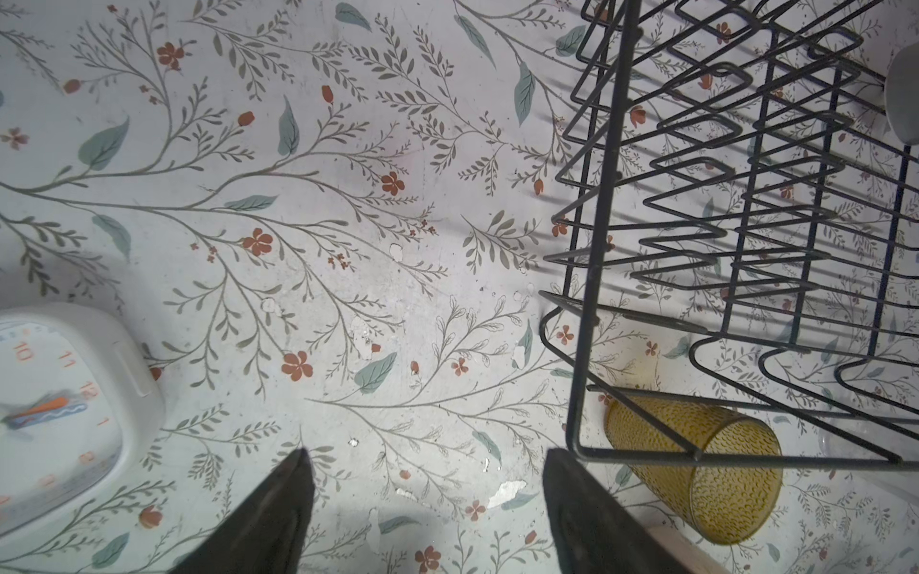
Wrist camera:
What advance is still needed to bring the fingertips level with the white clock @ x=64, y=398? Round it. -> 5 centimeters
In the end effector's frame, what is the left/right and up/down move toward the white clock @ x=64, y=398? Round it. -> Left by 18 centimeters; down by 3 centimeters
